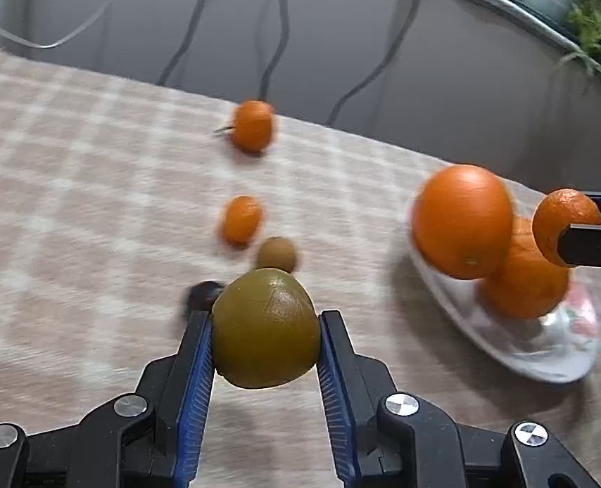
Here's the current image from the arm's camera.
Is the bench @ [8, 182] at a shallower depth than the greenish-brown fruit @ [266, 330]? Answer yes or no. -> No
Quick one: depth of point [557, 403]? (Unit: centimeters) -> 24.2 cm
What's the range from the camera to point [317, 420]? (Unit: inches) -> 7.2 in
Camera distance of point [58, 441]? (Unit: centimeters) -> 6.9 cm
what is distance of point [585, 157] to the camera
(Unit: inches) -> 28.0 in
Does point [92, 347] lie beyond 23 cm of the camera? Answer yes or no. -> No
